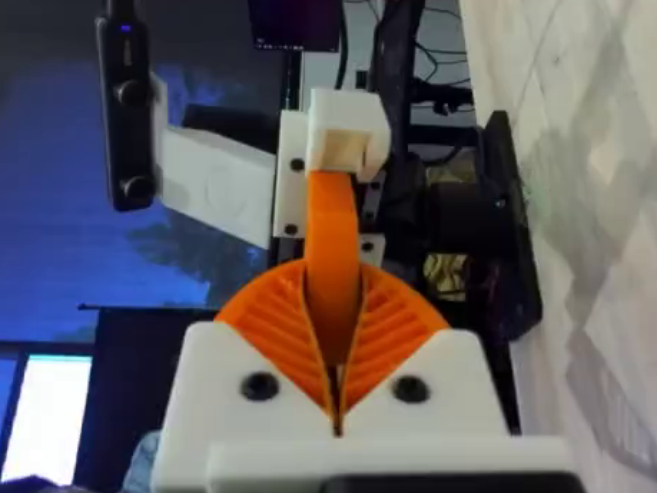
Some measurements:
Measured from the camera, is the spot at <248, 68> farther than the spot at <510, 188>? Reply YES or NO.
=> YES
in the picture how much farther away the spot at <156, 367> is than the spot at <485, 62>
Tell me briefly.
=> by 4.2 feet
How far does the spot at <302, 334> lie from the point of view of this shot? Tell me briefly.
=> Looks like 0.5 feet.
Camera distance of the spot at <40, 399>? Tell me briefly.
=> Looks like 7.1 feet.
